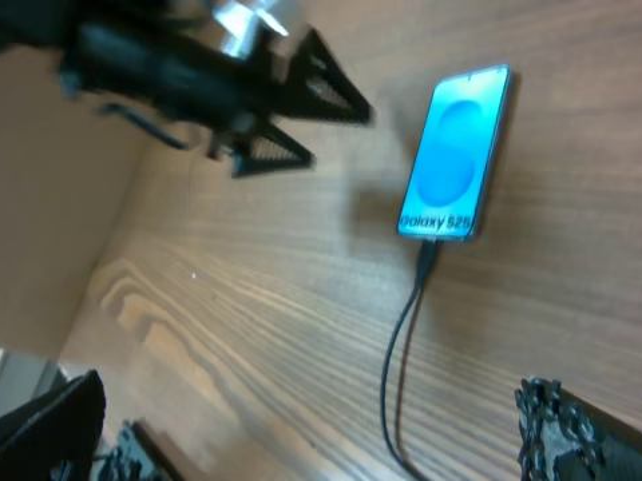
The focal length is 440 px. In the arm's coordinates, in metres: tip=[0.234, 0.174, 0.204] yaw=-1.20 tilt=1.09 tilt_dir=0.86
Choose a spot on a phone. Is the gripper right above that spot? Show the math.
Phone: pixel (443, 202)
Spot straight below the gripper: (571, 436)
Offset right in the image ≈ -0.049 m
Offset up in the image ≈ 0.167 m
Image right, in the arm's axes = (cos(yaw), sin(yaw)) = (cos(-1.20), sin(-1.20)) = (0.362, -0.932)
Image up, in the arm's axes = (-sin(yaw), cos(yaw)) = (0.932, 0.362)
Move = offset right × image right + offset up × image up = -0.049 × (0.362, -0.932) + 0.167 × (0.932, 0.362) = (0.138, 0.106) m
New position = tip + move = (0.234, 0.174) + (0.138, 0.106) = (0.372, 0.280) m
Distance to move = √(0.138² + 0.106²) = 0.174 m
Lined up (within 0.02 m)? 0.174 ≥ 0.02, so no
